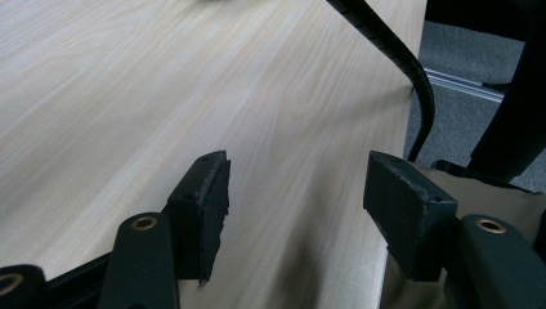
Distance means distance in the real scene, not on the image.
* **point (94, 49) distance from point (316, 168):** 8 inches
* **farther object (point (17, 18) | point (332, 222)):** point (17, 18)
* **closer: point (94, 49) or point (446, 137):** point (94, 49)
